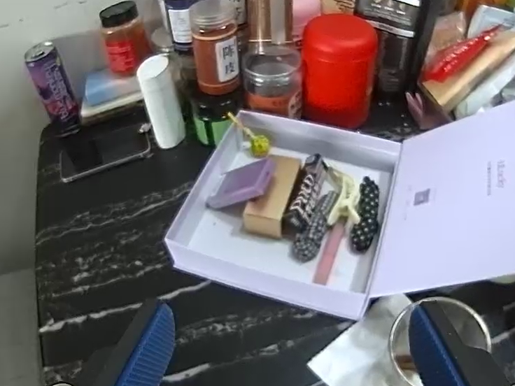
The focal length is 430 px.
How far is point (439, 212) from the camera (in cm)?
40.2
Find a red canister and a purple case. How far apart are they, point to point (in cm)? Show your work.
Red canister: pixel (341, 43), depth ≈ 51.9 cm
Purple case: pixel (248, 182), depth ≈ 48.8 cm
Gap across the image ≈ 20.9 cm
Depth gap = 51.9 − 48.8 = 3.1 cm
Straight-line distance = √(gap across the image² + depth gap²) = √(20.9² + 3.1²) = 21.1 cm
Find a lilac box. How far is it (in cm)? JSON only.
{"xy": [497, 191], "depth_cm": 36.6}
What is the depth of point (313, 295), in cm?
42.6
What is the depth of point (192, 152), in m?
0.61
